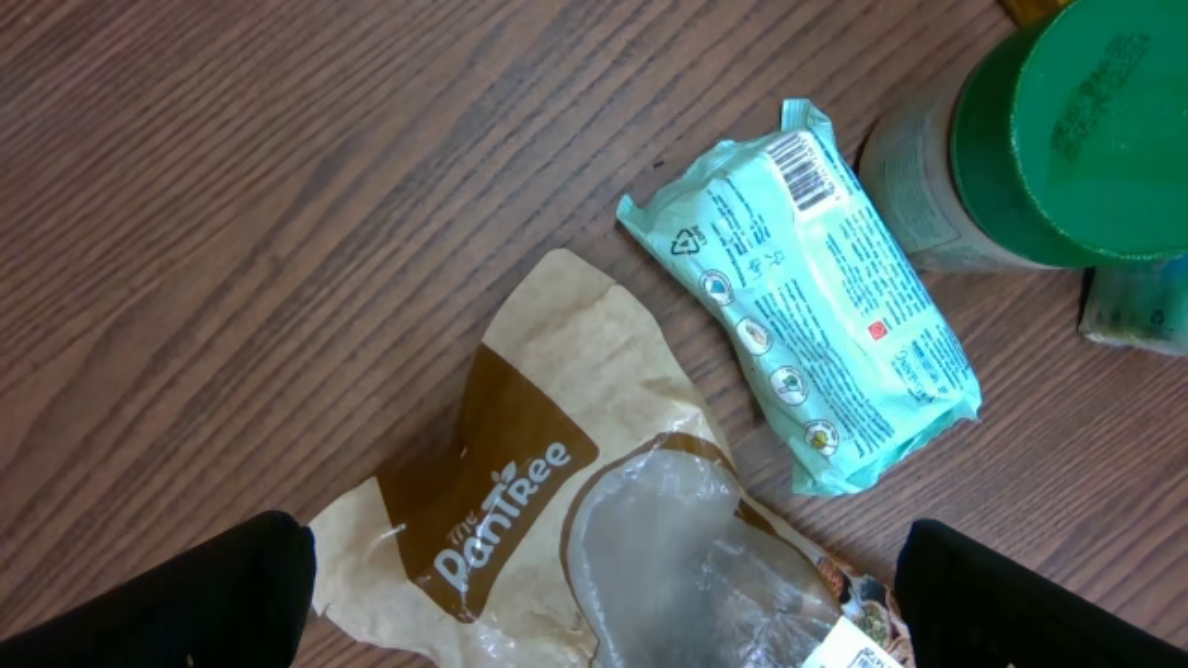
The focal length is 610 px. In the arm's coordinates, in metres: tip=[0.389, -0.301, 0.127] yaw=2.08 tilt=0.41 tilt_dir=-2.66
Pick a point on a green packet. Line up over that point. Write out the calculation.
Green packet: pixel (765, 231)
Where the gripper would land: (588, 427)
Gap right in the image ≈ 0.058 m
Gap up in the image ≈ 0.064 m
Image right, in the arm's axes = (cos(yaw), sin(yaw)) = (cos(2.08), sin(2.08)) = (-0.487, 0.873)
Image up, in the arm's axes = (-sin(yaw), cos(yaw)) = (-0.873, -0.487)
Move = gap right × image right + gap up × image up = 0.058 × (-0.487, 0.873) + 0.064 × (-0.873, -0.487) = (-0.084, 0.019) m
New position = tip + move = (0.389, -0.301) + (-0.084, 0.019) = (0.305, -0.282) m
Distance to move = √((-0.084)² + 0.019²) = 0.086 m
Lined up before the move (within 0.02 m)? 0.086 ≥ 0.02, so no
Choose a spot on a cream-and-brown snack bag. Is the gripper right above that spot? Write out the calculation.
Cream-and-brown snack bag: pixel (580, 548)
Where the gripper would land: (588, 427)
Gap right in the image ≈ -0.003 m
Gap up in the image ≈ -0.046 m
Image right, in the arm's axes = (cos(yaw), sin(yaw)) = (cos(2.08), sin(2.08)) = (-0.487, 0.873)
Image up, in the arm's axes = (-sin(yaw), cos(yaw)) = (-0.873, -0.487)
Move = gap right × image right + gap up × image up = -0.003 × (-0.487, 0.873) + (-0.046) × (-0.873, -0.487) = (0.042, 0.020) m
New position = tip + move = (0.389, -0.301) + (0.042, 0.020) = (0.431, -0.281) m
Distance to move = √(0.042² + 0.020²) = 0.047 m
Lined up (within 0.02 m)? 0.047 ≥ 0.02, so no
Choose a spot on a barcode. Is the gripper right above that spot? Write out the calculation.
Barcode: pixel (793, 151)
Where the gripper would land: (588, 427)
Gap right in the image ≈ 0.067 m
Gap up in the image ≈ 0.091 m
Image right, in the arm's axes = (cos(yaw), sin(yaw)) = (cos(2.08), sin(2.08)) = (-0.487, 0.873)
Image up, in the arm's axes = (-sin(yaw), cos(yaw)) = (-0.873, -0.487)
Move = gap right × image right + gap up × image up = 0.067 × (-0.487, 0.873) + 0.091 × (-0.873, -0.487) = (-0.112, 0.014) m
New position = tip + move = (0.389, -0.301) + (-0.112, 0.014) = (0.277, -0.287) m
Distance to move = √((-0.112)² + 0.014²) = 0.113 m
Lined up (within 0.02 m)? 0.113 ≥ 0.02, so no
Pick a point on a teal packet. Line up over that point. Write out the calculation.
Teal packet: pixel (1136, 307)
Where the gripper would land: (588, 427)
Gap right in the image ≈ 0.187 m
Gap up in the image ≈ 0.041 m
Image right, in the arm's axes = (cos(yaw), sin(yaw)) = (cos(2.08), sin(2.08)) = (-0.487, 0.873)
Image up, in the arm's axes = (-sin(yaw), cos(yaw)) = (-0.873, -0.487)
Move = gap right × image right + gap up × image up = 0.187 × (-0.487, 0.873) + 0.041 × (-0.873, -0.487) = (-0.127, 0.143) m
New position = tip + move = (0.389, -0.301) + (-0.127, 0.143) = (0.262, -0.158) m
Distance to move = √((-0.127)² + 0.143²) = 0.191 m
Lined up before the move (within 0.02 m)? 0.191 ≥ 0.02, so no
